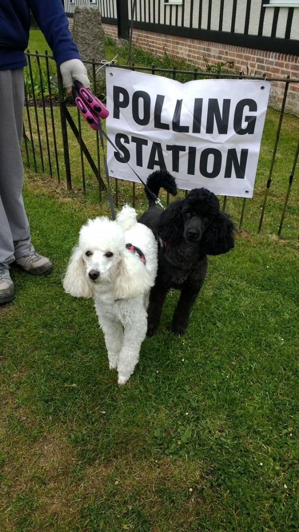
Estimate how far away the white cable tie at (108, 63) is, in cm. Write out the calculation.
Edge pixels: (95, 74), (118, 54)
Actual span ≈ 30.0 cm
Span in the image = √((118 − 95)² + (74 − 54)²) = 30 px
Focal length ≈ 370 px
Depth = focal length × actual span / span in the image = 370 × 30.0 / 30 = 370.0 cm
